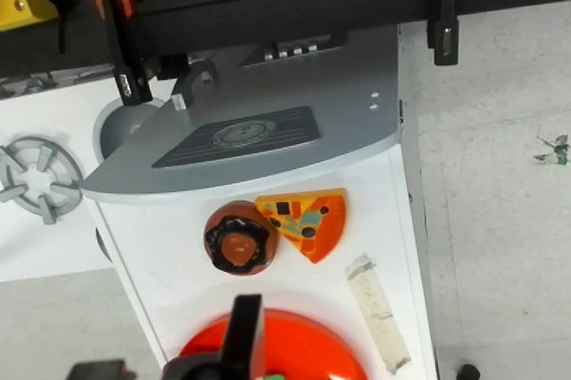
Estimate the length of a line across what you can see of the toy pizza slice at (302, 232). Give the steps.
Physical size ≈ 5.2 cm
Opposite edges: (299, 193), (305, 257)
Size in the image = √((305 - 299)² + (257 - 193)²) = 64 px
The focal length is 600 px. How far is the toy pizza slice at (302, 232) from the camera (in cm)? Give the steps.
Distance from the camera = focal length · physical size / size in the image = 600 · 5.2 / 64 = 48.8 cm
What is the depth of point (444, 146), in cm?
127.1
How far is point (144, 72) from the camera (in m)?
0.516
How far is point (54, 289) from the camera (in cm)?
158.7
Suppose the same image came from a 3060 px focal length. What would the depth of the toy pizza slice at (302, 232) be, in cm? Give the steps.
Distance from the camera = focal length · physical size / size in the image = 3060 · 5.2 / 64 = 248.6 cm
